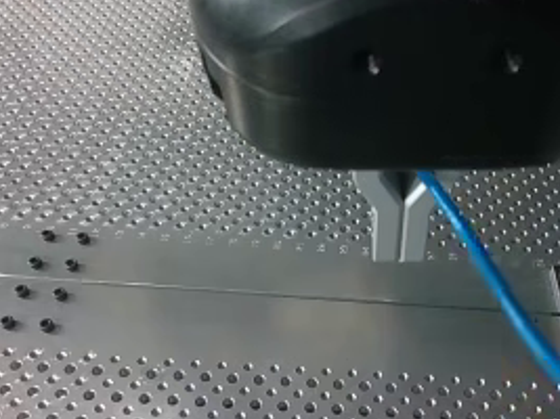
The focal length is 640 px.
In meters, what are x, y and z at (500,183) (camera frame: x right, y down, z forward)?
(0.223, -0.027, 0.628)

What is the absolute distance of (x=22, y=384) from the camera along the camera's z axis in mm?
484

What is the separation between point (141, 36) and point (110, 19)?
57 mm

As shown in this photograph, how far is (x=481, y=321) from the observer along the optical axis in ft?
1.684

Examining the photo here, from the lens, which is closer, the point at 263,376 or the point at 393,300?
the point at 263,376

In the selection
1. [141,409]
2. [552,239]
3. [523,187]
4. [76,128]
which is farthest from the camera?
[76,128]

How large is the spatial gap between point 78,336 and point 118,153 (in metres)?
0.212

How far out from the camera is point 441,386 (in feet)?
1.554

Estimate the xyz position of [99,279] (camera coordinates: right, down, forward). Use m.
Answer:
(-0.149, 0.059, 0.549)

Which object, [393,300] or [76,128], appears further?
[76,128]

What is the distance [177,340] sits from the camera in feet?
1.663

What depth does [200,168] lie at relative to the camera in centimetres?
64.3

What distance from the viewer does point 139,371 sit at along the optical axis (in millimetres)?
488

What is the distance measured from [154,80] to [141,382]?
37.9 centimetres

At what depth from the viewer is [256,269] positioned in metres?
0.555

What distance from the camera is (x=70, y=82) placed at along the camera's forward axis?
0.739 metres

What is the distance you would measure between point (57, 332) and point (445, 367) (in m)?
0.302

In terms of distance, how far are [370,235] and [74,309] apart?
257mm

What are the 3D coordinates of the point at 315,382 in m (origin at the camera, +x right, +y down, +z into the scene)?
(0.027, 0.132, 0.481)

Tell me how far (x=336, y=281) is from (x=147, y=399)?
17.7 centimetres

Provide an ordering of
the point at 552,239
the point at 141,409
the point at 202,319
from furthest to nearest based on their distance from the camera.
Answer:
the point at 552,239 > the point at 202,319 > the point at 141,409

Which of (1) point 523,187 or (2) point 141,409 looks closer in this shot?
(2) point 141,409

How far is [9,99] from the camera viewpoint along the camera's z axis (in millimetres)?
716
